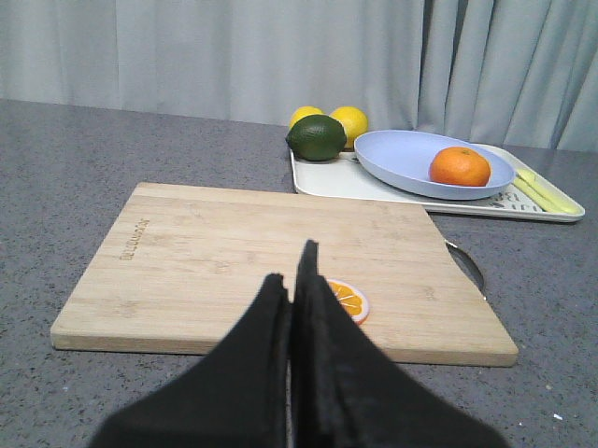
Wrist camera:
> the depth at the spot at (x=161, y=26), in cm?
74.5 centimeters.
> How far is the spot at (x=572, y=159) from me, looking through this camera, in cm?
84.5 centimeters.
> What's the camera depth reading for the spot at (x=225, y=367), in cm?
7.4 centimeters.
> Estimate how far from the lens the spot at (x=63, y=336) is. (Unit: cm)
30.6 centimeters.
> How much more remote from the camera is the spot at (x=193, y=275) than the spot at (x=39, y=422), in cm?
11.2 centimeters.
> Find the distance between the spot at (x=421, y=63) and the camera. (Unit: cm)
80.2 centimeters.
